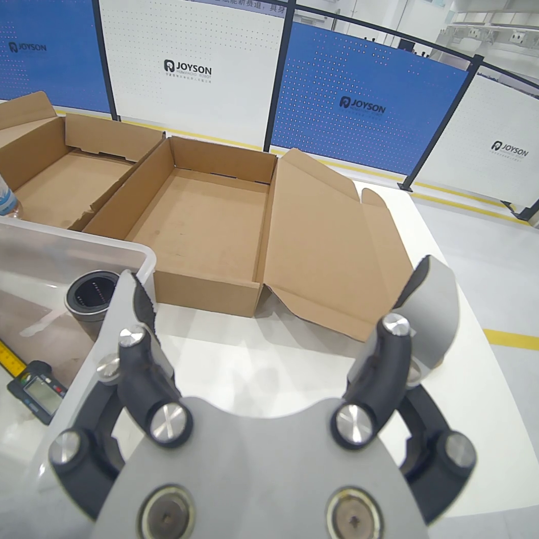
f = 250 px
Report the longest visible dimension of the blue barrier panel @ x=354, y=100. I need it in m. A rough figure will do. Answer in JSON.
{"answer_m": 1.38}

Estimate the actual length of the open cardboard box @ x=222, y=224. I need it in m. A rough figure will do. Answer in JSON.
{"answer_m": 0.48}

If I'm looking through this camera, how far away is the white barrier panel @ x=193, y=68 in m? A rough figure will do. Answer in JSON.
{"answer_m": 1.96}

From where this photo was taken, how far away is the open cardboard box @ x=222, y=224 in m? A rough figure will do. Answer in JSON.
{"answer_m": 0.41}

